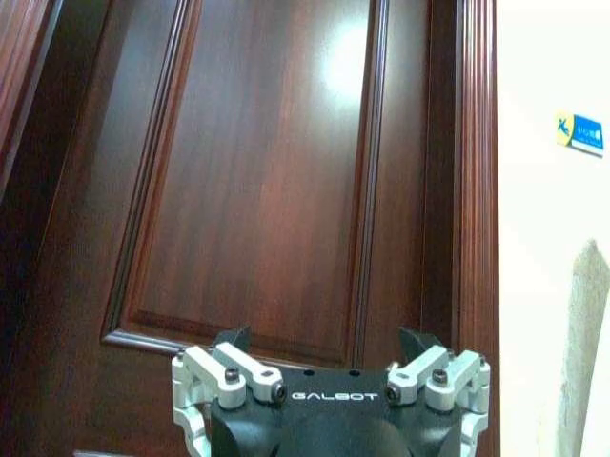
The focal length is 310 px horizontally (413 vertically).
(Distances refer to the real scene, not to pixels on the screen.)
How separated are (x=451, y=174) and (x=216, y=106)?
1.515ft

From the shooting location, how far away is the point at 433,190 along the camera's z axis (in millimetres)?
636

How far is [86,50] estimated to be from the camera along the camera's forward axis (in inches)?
20.85

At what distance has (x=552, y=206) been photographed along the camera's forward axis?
0.602 m

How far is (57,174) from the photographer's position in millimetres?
502

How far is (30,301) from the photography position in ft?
1.558

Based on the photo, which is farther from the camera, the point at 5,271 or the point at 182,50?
the point at 182,50

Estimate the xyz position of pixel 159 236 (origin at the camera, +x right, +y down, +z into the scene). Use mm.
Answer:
(-266, 3, 542)

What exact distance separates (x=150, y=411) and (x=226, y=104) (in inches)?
16.94

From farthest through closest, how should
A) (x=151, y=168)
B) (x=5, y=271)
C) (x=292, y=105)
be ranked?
(x=292, y=105), (x=151, y=168), (x=5, y=271)

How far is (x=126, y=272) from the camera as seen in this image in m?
0.517

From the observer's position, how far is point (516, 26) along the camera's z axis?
2.177 ft

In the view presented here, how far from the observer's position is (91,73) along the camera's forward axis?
549mm

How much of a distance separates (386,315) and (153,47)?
1.960 ft

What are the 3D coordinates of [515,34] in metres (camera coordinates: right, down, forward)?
(0.432, -0.319, 0.659)

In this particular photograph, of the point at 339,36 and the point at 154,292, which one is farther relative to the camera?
the point at 339,36

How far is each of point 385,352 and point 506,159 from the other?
1.194ft

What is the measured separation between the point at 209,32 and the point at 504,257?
656 mm

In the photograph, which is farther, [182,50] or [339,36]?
[339,36]

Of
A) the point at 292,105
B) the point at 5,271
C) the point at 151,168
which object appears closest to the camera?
the point at 5,271

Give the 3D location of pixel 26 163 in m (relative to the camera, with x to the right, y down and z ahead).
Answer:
(-0.407, -0.076, 0.438)

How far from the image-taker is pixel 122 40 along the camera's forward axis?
1.928 ft

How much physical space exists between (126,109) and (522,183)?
755mm
